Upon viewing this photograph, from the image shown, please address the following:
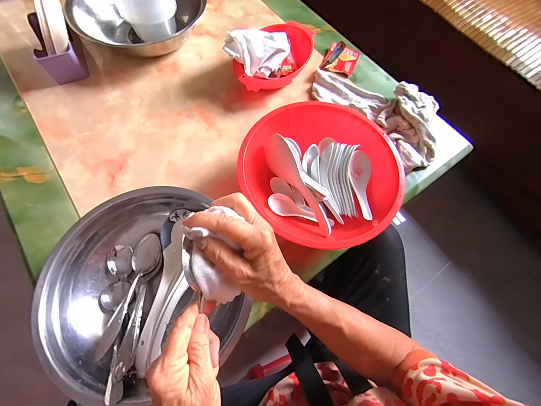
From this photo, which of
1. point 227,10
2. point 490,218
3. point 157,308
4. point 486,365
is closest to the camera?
point 157,308

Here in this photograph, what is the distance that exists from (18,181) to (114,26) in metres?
0.41

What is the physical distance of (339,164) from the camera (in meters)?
0.42

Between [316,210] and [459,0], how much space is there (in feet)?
2.89

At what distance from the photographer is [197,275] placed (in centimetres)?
23.6

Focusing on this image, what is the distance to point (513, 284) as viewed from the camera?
1.02 meters

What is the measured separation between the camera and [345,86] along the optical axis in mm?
546

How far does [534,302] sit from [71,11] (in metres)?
1.73

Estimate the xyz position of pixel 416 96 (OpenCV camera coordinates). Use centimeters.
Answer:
(28.7, -21.0, 49.3)

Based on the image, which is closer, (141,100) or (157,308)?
(157,308)

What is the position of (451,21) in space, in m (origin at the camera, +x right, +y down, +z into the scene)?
(0.557, -0.560, 0.775)

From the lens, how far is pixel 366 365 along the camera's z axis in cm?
29.4

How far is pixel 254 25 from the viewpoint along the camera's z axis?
0.61 meters

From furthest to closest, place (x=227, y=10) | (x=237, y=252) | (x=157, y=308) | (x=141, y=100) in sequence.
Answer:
(x=227, y=10)
(x=141, y=100)
(x=157, y=308)
(x=237, y=252)

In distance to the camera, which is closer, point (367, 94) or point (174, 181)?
point (174, 181)

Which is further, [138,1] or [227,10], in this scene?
[227,10]

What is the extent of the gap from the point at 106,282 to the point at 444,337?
3.138 feet

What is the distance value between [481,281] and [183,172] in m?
1.31

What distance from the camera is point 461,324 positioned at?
813mm

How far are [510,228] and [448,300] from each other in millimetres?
345

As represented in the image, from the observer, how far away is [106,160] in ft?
1.50

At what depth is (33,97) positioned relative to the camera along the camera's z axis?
0.51 m

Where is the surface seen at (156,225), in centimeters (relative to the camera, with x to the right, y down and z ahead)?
(-18.2, 3.6, 40.2)
